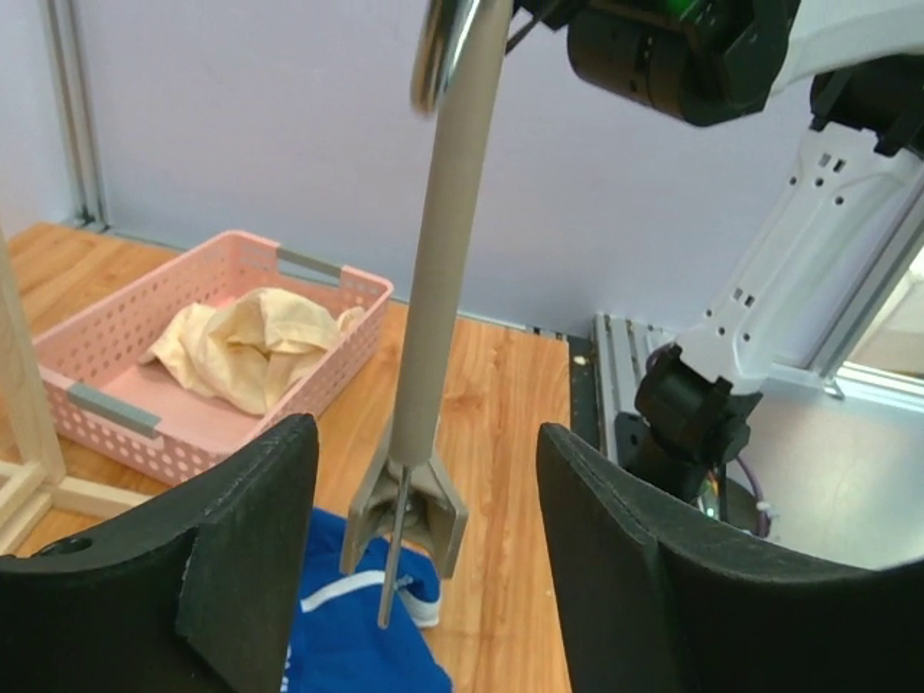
To open up space between the gripper and the blue cloth at pixel (347, 657), which way should the gripper move sideways?
Options: right | left
right
would moving the gripper left put more distance between it and the pink basket at pixel (163, 429)?
Options: No | Yes
No
Vertical direction only, in the image: which way is the blue cloth at pixel (347, 657) from the pink basket at pixel (163, 429), up or down?
Options: down | up
down
